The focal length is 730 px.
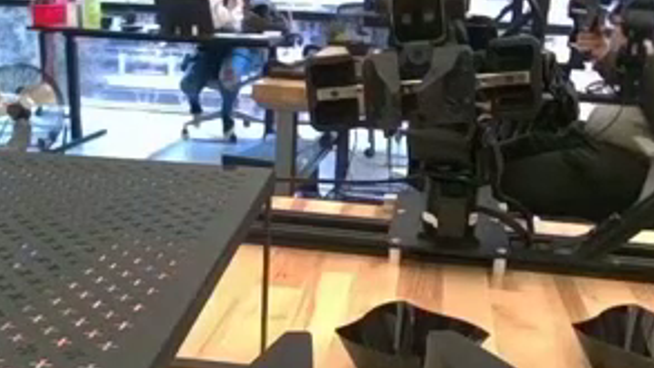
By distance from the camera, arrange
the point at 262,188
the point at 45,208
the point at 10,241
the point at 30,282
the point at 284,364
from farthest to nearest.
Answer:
the point at 262,188 → the point at 45,208 → the point at 10,241 → the point at 30,282 → the point at 284,364

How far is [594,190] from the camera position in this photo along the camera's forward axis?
2262 millimetres

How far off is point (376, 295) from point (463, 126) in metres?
0.189

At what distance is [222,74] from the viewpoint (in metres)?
3.855

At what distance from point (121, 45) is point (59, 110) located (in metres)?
0.522

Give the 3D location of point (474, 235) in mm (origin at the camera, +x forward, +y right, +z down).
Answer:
(769, 155, 55)

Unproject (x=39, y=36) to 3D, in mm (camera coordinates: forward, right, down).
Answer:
(4163, -1648, -836)

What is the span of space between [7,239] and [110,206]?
68mm

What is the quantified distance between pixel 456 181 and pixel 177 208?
409 millimetres

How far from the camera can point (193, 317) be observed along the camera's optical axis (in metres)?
0.279

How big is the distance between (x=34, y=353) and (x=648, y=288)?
0.644m

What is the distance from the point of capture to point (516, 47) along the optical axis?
0.581 meters

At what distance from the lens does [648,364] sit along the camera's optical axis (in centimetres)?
51.7

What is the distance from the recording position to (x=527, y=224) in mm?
791

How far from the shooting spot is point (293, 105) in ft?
6.785

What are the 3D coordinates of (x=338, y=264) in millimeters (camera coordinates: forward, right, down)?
(747, 11, 84)

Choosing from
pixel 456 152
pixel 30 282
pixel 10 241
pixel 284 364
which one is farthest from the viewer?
pixel 456 152

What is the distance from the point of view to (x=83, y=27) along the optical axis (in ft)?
13.010

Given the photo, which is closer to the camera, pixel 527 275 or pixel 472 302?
pixel 472 302

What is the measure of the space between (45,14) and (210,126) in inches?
42.84

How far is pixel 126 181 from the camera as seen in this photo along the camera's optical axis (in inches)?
17.21

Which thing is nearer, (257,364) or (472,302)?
(257,364)

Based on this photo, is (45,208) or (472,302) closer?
(45,208)
